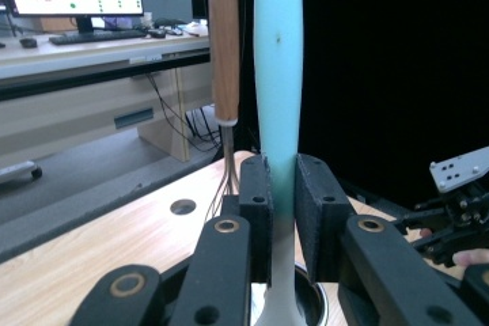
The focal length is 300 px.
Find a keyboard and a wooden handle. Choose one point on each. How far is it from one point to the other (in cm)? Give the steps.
Keyboard: pixel (102, 37), depth: about 146.4 cm
Wooden handle: pixel (224, 27), depth: about 18.7 cm
Gap across the image: about 90.4 cm
Depth gap = 146.4 - 18.7 = 127.7 cm
Straight-line distance = sqrt(gap across the image^2 + depth gap^2) = sqrt(90.4^2 + 127.7^2) = 156.5 cm
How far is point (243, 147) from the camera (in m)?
1.60
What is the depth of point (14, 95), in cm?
87.6
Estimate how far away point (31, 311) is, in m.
0.38
